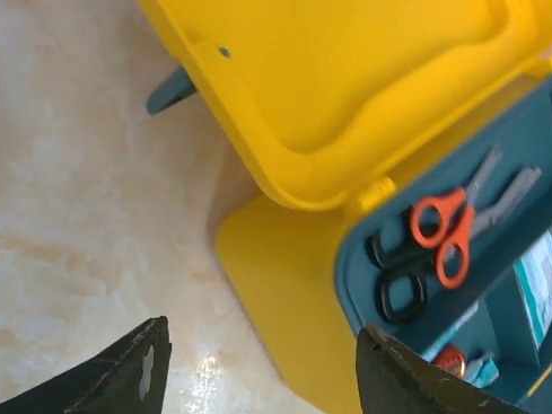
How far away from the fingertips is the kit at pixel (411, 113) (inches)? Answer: 6.0
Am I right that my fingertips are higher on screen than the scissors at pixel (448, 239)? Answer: no
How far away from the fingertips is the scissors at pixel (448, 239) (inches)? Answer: 5.8
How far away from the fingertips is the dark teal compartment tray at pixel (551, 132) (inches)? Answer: 10.4
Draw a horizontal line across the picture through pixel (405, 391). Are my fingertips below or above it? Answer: above
